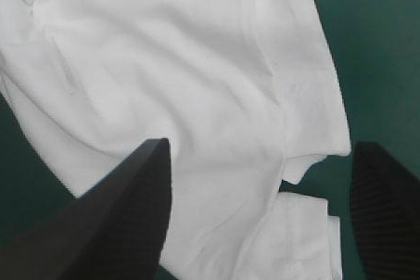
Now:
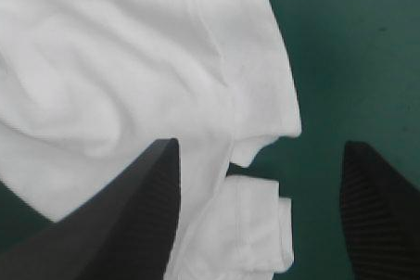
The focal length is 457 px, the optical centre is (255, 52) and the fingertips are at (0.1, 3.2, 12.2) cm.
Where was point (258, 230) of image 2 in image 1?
[309, 247]
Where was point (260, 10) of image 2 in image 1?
[311, 31]
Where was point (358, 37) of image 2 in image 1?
[406, 56]
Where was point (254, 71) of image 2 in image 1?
[304, 90]
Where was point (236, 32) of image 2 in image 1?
[288, 53]
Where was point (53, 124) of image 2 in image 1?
[119, 139]
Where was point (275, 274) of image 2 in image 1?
out of view
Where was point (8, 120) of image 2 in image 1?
[79, 134]
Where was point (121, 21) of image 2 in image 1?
[181, 42]
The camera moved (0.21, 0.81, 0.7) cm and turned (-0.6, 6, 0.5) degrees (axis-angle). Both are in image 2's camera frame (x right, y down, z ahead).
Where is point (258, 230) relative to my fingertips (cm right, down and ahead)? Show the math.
Same point in image 1: (309, 247)
Lens distortion: small, but the point shifts too little to triangulate reliably
Estimated depth ≈ 26.3 cm
Right of the camera = (x − centre x) × depth / focal length = (258 − 255) × 26.3 / 457 = 0.2 cm
Down from the camera = (y − centre y) × depth / focal length = (230 − 52) × 26.3 / 457 = 10.2 cm
Offset = (right, down, depth) − fingertips = (0.2, 10.2, 26.3) − (0.1, 3.2, 12.2) = (0.1, 7.0, 14.1) cm
Between the fingers? no
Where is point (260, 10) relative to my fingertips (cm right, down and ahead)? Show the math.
Same point in image 1: (311, 31)
Lens distortion: small
Without the rotation = (311, 31) rotated by (0.6, -6, -0.5) degrees = (263, 26)
Parallax in y = 26 − 10 = 16 px
Pixels from centre = 26 − 52 = -26 px
Depth = (focal length × move down − pixels from centre × move ahead) / parallax = (457 × 0.81 − (-26) × 0.7) / 16 = (370.17 − (-18.2)) / 16 = 388.37 / 16 = 24.3 cm
Right of the camera = (x − centre x) × depth / focal length = (260 − 255) × 24.3 / 457 = 0.3 cm
Down from the camera = (y − centre y) × depth / focal length = (10 − 52) × 24.3 / 457 = -2.2 cm
Offset = (right, down, depth) − fingertips = (0.3, -2.2, 24.3) − (0.1, 3.2, 12.2) = (0.2, -5.4, 12.1) cm
Between the fingers? no
